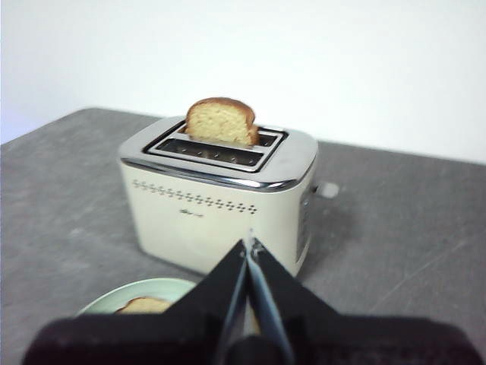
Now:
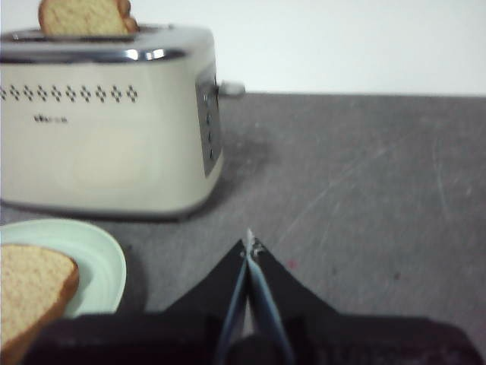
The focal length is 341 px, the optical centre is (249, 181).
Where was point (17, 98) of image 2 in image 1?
[171, 197]
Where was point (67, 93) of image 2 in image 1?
[207, 201]
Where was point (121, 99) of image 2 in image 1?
[243, 211]
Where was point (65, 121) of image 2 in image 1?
[202, 217]
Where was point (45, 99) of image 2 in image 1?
[190, 201]
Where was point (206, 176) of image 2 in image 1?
[296, 261]
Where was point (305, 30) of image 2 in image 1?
[404, 97]
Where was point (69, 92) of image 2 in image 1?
[208, 201]
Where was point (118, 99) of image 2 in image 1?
[242, 211]
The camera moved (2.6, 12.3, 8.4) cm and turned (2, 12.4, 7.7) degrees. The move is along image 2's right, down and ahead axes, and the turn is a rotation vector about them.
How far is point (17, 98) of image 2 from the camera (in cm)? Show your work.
Match in image 1: (171, 197)
Lens distortion: small
Corrected for the turn = (171, 197) rotated by (-2, -12.4, -7.7) degrees = (92, 227)
Disparity in y = 227 − 98 = 129 px
Pixels from centre = 227 − 181 = 46 px
Depth = (focal length × move down − pixels from centre × move ahead) / disparity = (341 × 12.3 − 46 × 8.4) / 129 = (4194.3 − 386.4) / 129 = 3807.9 / 129 = 29.5 cm
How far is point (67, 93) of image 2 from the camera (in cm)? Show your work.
Match in image 1: (207, 201)
Lens distortion: small
Corrected for the turn = (207, 201) rotated by (-2, -12.4, -7.7) degrees = (133, 225)
Disparity in y = 225 − 93 = 132 px
Pixels from centre = 225 − 181 = 44 px
Depth = (focal length × move down − pixels from centre × move ahead) / disparity = (341 × 12.3 − 44 × 8.4) / 132 = (4194.3 − 369.6) / 132 = 3824.7 / 132 = 29.0 cm
